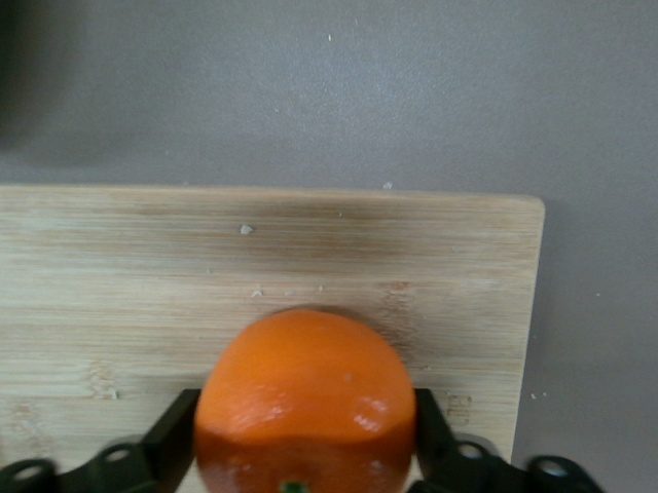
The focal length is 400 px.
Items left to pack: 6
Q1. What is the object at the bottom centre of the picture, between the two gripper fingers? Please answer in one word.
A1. Orange

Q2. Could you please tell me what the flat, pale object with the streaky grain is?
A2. It is a wooden cutting board.

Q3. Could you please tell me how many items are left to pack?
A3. There are 6 items left to pack.

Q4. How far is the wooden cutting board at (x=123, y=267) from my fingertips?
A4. 92 mm

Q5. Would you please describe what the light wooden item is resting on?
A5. The wooden board is resting on a grey surface.

